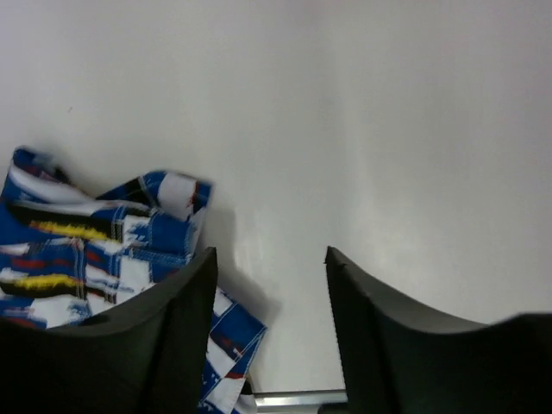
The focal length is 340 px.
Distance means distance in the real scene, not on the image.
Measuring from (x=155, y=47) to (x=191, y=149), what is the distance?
11.6 centimetres

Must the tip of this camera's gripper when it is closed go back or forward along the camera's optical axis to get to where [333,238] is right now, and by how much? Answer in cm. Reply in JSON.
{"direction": "forward", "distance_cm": 18.5}

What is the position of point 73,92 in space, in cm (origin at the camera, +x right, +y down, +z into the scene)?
(-22.9, -13.1, 38.0)

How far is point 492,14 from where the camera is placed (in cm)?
29.0

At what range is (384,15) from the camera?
307 millimetres

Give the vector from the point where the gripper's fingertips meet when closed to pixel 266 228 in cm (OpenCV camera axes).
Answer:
(-0.6, 0.1, 19.8)

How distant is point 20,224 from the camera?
1.070 ft

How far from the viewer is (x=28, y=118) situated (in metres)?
0.40

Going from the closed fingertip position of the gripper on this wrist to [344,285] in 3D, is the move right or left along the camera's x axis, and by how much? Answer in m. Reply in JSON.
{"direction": "right", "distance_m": 0.026}

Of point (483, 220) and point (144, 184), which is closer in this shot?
point (483, 220)

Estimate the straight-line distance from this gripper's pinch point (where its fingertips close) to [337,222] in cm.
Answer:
19.4

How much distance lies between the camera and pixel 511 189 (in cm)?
29.8

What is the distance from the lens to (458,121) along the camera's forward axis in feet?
0.99

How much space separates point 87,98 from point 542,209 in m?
0.47

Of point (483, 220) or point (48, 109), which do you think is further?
point (48, 109)

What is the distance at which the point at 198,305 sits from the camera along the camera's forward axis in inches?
4.46

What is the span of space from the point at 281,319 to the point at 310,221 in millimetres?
108

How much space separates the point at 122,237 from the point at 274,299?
0.16 m

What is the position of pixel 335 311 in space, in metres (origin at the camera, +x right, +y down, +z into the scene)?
(0.024, 0.041, 0.133)

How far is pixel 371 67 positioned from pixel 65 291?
36.9 cm

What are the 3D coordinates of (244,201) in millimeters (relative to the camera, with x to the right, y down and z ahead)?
(-31, -7, 349)

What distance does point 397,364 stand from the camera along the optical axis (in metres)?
0.07

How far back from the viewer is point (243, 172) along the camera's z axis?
34.7cm

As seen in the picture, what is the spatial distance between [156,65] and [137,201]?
0.482 feet

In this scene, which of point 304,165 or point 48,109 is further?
point 48,109
